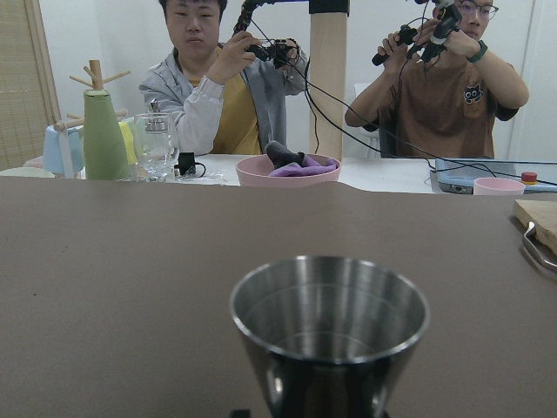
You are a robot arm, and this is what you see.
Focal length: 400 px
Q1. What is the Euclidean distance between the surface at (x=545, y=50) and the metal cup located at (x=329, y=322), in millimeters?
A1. around 2516 millimeters

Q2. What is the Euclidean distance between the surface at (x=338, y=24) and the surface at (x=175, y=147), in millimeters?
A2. around 583 millimeters

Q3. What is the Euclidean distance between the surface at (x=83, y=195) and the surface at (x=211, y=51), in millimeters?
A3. around 892 millimeters

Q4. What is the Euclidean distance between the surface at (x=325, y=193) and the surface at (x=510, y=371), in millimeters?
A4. around 344 millimeters

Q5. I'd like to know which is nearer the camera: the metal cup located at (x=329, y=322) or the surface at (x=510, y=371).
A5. the metal cup located at (x=329, y=322)

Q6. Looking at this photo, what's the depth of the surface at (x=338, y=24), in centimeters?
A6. around 103.2 centimeters

